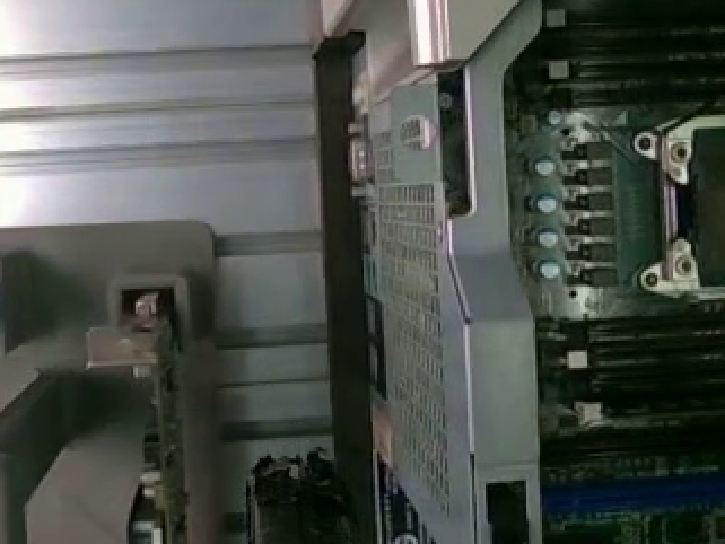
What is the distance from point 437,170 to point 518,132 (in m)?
0.149

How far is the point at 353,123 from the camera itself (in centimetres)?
35.5

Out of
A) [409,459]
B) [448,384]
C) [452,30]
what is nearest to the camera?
[452,30]

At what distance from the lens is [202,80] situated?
1.208ft

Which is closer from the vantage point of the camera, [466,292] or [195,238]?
[466,292]

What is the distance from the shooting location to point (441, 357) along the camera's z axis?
9.85 inches

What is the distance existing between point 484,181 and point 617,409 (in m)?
0.172

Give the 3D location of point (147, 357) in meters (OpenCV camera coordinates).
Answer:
(-0.062, 0.025, 0.251)

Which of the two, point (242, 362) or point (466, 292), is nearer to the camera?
point (466, 292)

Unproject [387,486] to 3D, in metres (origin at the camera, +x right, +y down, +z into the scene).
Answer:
(0.009, 0.089, 0.376)

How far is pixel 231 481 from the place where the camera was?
38.3cm

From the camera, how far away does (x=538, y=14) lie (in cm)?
23.1

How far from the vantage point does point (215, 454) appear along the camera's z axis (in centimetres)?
37.8

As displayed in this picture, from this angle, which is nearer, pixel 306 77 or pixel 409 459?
pixel 409 459

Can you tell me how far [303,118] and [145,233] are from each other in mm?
83

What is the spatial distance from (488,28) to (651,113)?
0.182m

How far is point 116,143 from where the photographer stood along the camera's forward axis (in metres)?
0.365

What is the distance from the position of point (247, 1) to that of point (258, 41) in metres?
0.018

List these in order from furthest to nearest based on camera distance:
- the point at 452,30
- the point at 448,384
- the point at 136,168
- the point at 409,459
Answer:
the point at 136,168
the point at 409,459
the point at 448,384
the point at 452,30

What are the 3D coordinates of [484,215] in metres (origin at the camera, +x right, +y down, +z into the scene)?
(0.031, -0.015, 0.233)

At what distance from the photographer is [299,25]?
1.219ft

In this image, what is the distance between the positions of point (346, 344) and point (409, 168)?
5.84 inches

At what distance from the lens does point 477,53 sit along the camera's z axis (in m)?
0.228
